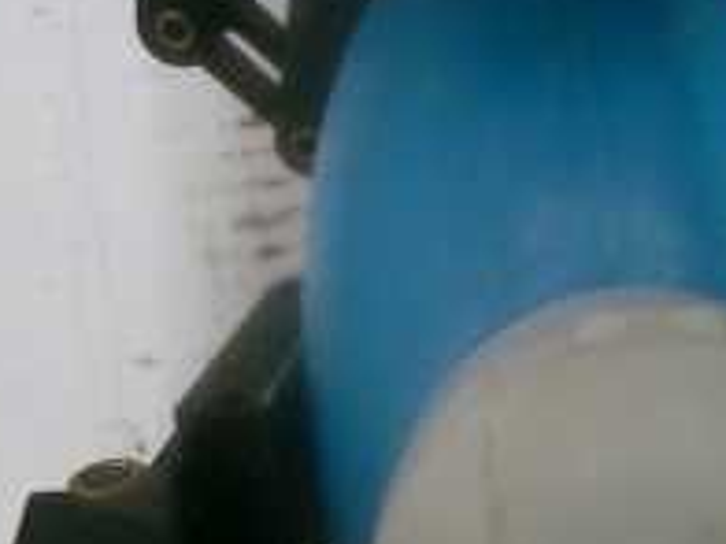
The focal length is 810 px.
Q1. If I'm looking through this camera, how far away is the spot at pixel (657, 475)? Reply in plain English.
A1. Relative to the camera, the spot at pixel (657, 475) sits at a depth of 52 millimeters.

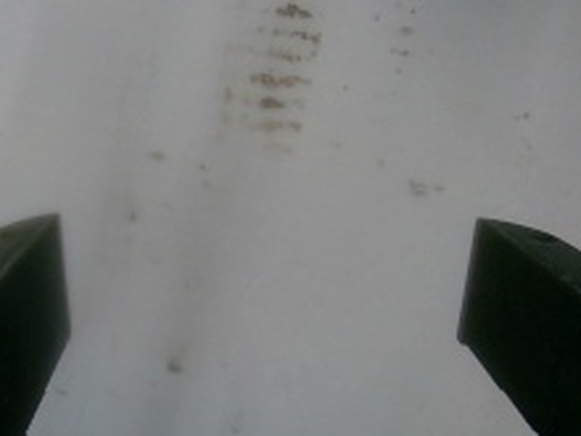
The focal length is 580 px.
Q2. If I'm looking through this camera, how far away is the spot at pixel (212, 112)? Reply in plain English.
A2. Relative to the camera, the spot at pixel (212, 112) sits at a depth of 276 millimeters.

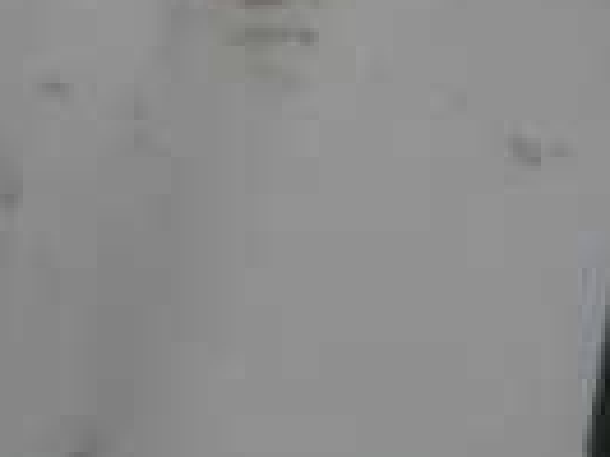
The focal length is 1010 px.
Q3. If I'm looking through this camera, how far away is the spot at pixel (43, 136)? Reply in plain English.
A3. Relative to the camera, the spot at pixel (43, 136) sits at a depth of 264 millimeters.

